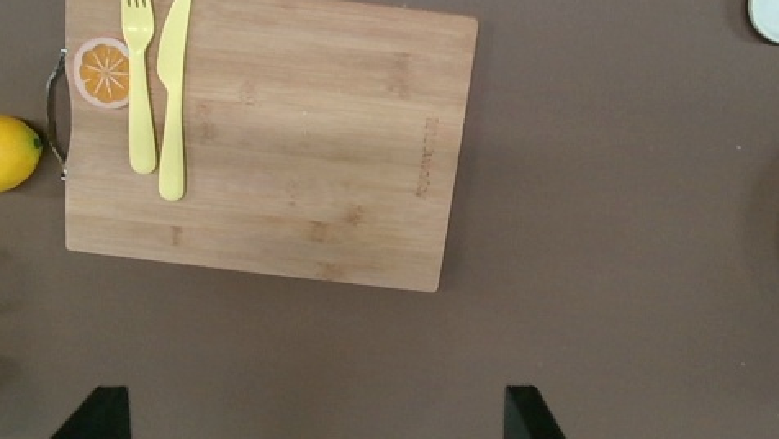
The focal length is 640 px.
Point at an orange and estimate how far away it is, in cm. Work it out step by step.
Position in the image: (100, 61)
Opposite edges: (101, 38), (101, 107)
Apparent size = 107 - 38 = 69 px
Real size: about 5.6 cm
Distance from the camera = focal length * real size / apparent size = 640 * 5.6 / 69 = 51.9 cm
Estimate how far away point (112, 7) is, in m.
0.503
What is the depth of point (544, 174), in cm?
54.5
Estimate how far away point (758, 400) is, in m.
0.594
